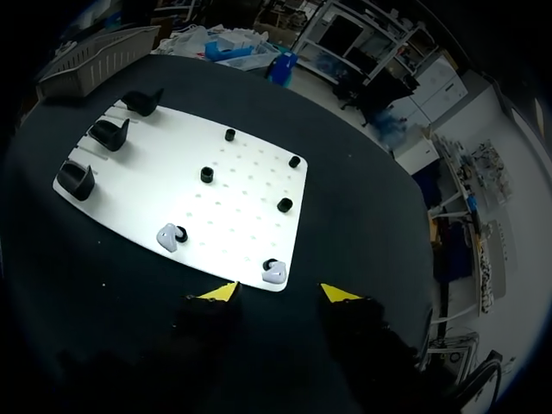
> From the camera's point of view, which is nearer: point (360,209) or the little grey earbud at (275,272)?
The little grey earbud at (275,272)
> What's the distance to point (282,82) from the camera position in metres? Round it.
1.00 m
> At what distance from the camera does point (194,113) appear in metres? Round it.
0.19 m
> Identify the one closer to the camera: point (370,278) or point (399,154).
Point (370,278)
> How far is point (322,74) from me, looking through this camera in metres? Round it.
2.16 m
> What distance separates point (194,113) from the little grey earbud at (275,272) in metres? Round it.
0.22 m
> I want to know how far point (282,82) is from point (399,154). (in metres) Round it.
1.92 m
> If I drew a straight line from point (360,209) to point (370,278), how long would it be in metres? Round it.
0.10 m
